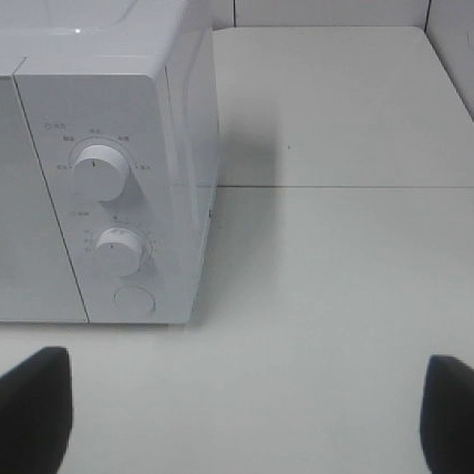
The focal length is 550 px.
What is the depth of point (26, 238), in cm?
44.0
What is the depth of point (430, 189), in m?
0.650
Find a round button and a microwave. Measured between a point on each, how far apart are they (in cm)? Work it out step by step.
Round button: at (101, 168), depth ~ 37.9 cm
Microwave: at (59, 119), depth ~ 37.3 cm
Offset in the image plane ~ 4.2 cm
Depth offset = 37.9 - 37.3 = 0.6 cm
Total distance = sqrt(offset in the image plane**2 + depth offset**2) = sqrt(4.2**2 + 0.6**2) = 4.2 cm
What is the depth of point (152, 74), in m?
0.357
